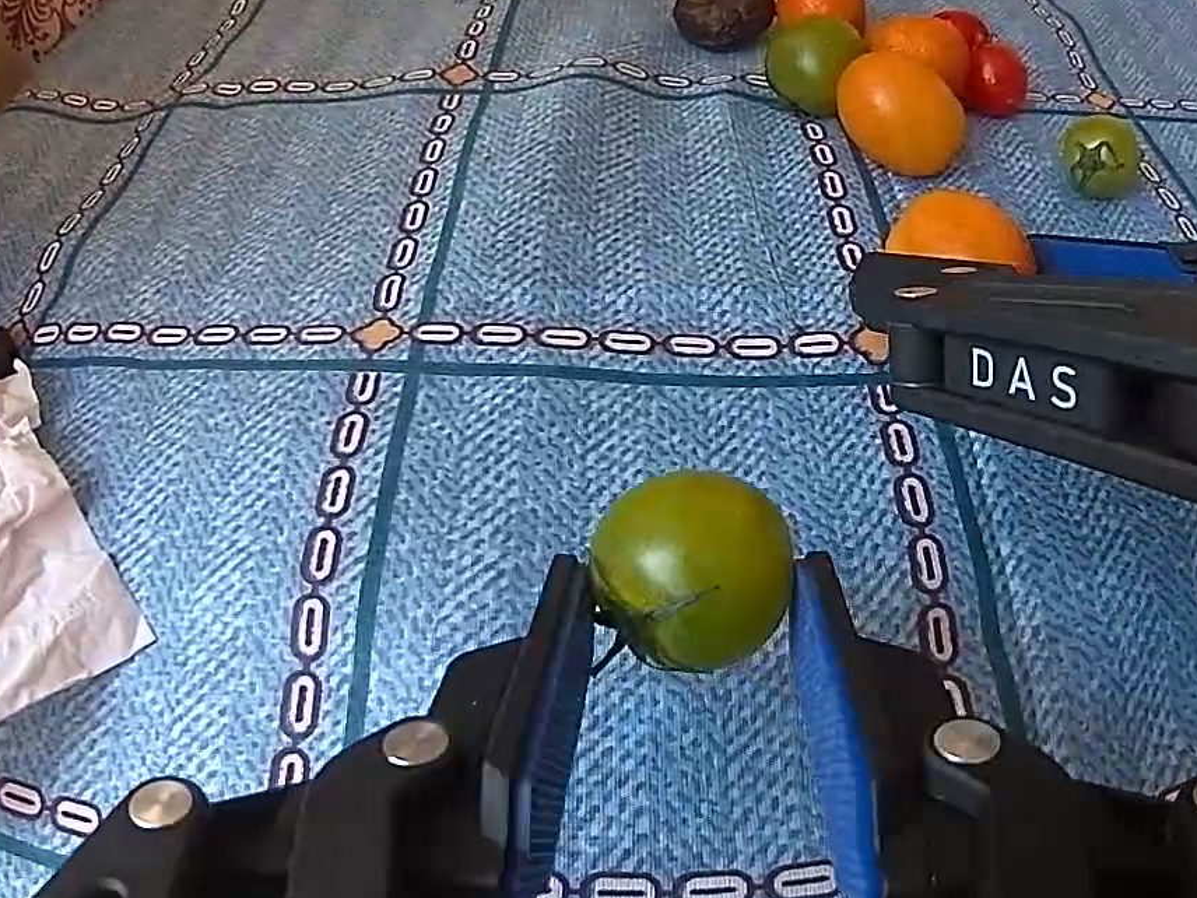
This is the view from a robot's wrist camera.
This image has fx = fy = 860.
In this photo, the way the dark fruit located at (726, 7) must go, left or right, to reach the green tomato located at (1099, 146) is right.
toward the green fruit located at (687, 557), the camera-relative depth direction for the dark fruit located at (726, 7): closer
If the robot picked up the green fruit located at (687, 557), it would carry it to the green tomato located at (1099, 146) by moving it to the right in the frame.
